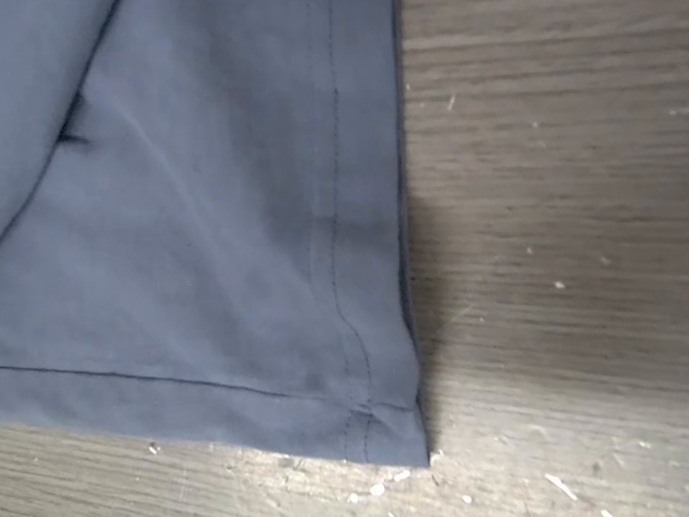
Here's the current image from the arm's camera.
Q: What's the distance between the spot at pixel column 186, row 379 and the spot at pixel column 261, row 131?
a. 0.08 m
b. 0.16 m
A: a
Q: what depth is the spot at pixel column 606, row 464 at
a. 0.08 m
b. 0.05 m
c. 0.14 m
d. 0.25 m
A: c
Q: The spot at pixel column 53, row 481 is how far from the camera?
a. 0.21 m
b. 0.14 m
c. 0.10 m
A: a
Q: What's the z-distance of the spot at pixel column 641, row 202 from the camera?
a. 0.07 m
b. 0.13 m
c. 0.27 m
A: b
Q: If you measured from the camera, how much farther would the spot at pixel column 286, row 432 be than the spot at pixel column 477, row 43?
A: 0.03 m
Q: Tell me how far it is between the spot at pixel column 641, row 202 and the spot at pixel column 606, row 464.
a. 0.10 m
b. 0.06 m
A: b
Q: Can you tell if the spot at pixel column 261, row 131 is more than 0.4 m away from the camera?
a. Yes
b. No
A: b
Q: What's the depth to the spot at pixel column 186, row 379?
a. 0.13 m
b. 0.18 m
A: b
